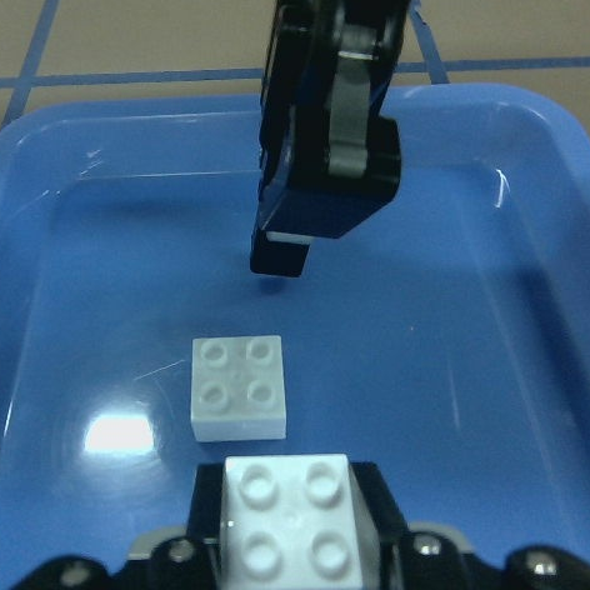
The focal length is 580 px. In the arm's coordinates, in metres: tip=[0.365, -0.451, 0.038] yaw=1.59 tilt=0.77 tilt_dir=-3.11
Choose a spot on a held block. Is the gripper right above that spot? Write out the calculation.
Held block: pixel (288, 501)
Where the gripper would land: (286, 499)
Offset right in the picture ≈ -0.001 m
Offset up in the picture ≈ -0.008 m
Picture right, in the arm's axes = (cos(yaw), sin(yaw)) = (cos(1.59), sin(1.59)) = (-0.019, 1.000)
Picture up, in the arm's axes = (-sin(yaw), cos(yaw)) = (-1.000, -0.019)
Move = offset right · picture right + offset up · picture up = -0.001 · (-0.019, 1.000) + (-0.008) · (-1.000, -0.019) = (0.008, -0.001) m
Goal = tip + move = (0.365, -0.451) + (0.008, -0.001) = (0.373, -0.452) m
Distance to move = √(0.008² + (-0.001)²) = 0.008 m
Lined up (within 0.02 m)? 0.008 < 0.02, so yes
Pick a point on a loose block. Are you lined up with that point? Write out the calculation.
Loose block: pixel (238, 386)
Where the gripper would land: (286, 499)
Offset right in the picture ≈ -0.014 m
Offset up in the picture ≈ 0.042 m
Picture right, in the arm's axes = (cos(yaw), sin(yaw)) = (cos(1.59), sin(1.59)) = (-0.019, 1.000)
Picture up, in the arm's axes = (-sin(yaw), cos(yaw)) = (-1.000, -0.019)
Move = offset right · picture right + offset up · picture up = -0.014 · (-0.019, 1.000) + 0.042 · (-1.000, -0.019) = (-0.042, -0.015) m
Goal = tip + move = (0.365, -0.451) + (-0.042, -0.015) = (0.323, -0.466) m
Distance to move = √((-0.042)² + (-0.015)²) = 0.045 m
Lined up (within 0.02 m)? 0.045 ≥ 0.02, so no
